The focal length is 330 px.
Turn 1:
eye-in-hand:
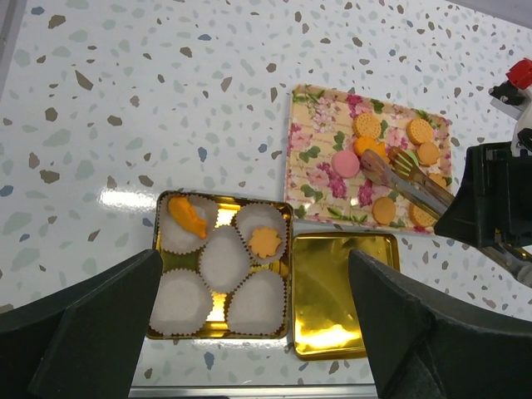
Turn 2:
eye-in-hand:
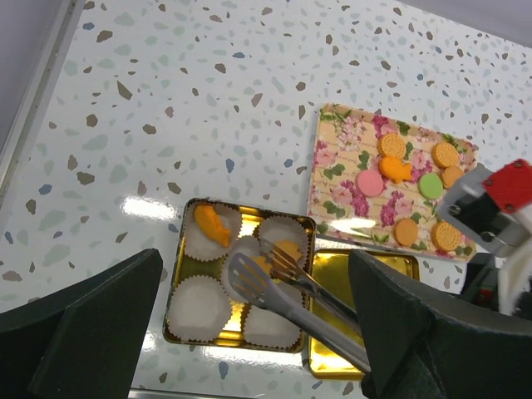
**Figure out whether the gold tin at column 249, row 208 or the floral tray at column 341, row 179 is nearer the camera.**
the gold tin

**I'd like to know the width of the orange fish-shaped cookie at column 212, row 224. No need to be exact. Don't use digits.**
three centimetres

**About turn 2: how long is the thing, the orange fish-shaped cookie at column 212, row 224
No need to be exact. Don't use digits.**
seven centimetres

